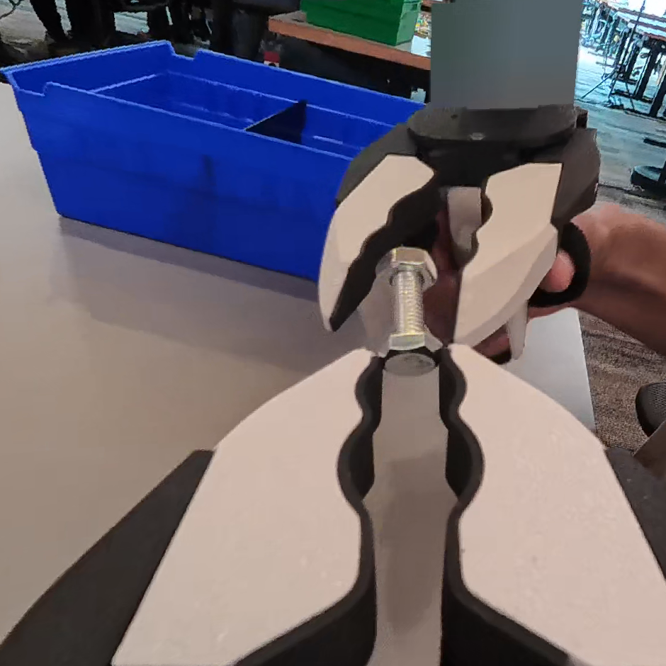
Q1. From this vantage point, how far off is the surface at (122, 421) (inches)? Digits only.
A1. 12

Q2. From this vantage point, how far off is the surface at (221, 458) (inches)? Digits only.
A2. 4

Q3. From this vantage point, how far off is the surface at (527, 229) (inches)? Digits only.
A3. 7

Q4. From this vantage point, how far off is the surface at (453, 657) (inches)? Digits only.
A4. 3

